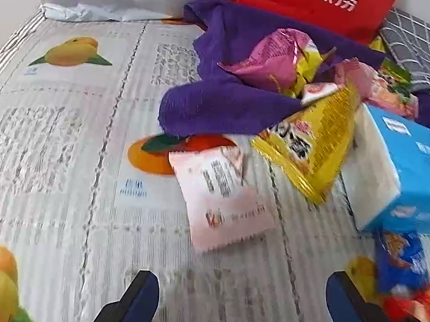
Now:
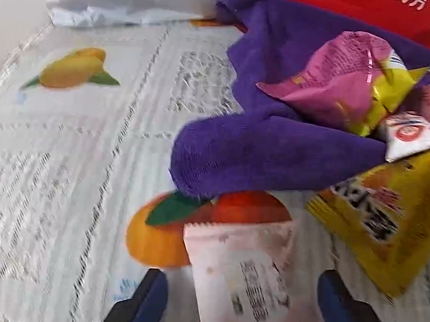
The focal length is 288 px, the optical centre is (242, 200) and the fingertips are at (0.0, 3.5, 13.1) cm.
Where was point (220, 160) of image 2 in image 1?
[192, 112]
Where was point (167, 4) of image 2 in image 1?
[144, 5]
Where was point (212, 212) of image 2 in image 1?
[187, 146]
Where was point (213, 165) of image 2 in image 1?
[188, 115]
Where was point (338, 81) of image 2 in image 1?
[271, 61]
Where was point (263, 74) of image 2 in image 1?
[220, 58]
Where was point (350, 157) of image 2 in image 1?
[279, 110]
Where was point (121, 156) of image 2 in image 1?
[120, 111]
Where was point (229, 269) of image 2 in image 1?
[203, 168]
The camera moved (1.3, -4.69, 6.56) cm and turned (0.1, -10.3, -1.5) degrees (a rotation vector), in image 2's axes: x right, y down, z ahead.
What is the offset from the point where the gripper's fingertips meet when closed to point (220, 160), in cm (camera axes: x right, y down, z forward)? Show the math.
In image 1: (192, 112)
Lens distortion: too large to triangulate
Depth ≈ 13.6 cm
Right of the camera = (x − centre x) × depth / focal length = (220 − 242) × 13.6 / 288 = -1.0 cm
Down from the camera = (y − centre y) × depth / focal length = (160 − 200) × 13.6 / 288 = -1.9 cm
Offset = (right, down, depth) − fingertips = (-1.0, -1.9, 13.6) − (0.0, 3.5, 13.1) = (-1.0, -5.4, 0.5) cm
Between the fingers? no
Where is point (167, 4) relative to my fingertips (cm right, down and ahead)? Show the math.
In image 1: (144, 5)
Lens distortion: too large to triangulate
Depth ≈ 23.0 cm
Right of the camera ≈ -7.5 cm
Down from the camera ≈ -19.5 cm
Offset = (right, down, depth) − fingertips = (-7.5, -19.5, 23.0) − (0.0, 3.5, 13.1) = (-7.5, -23.0, 9.9) cm
Between the fingers? no
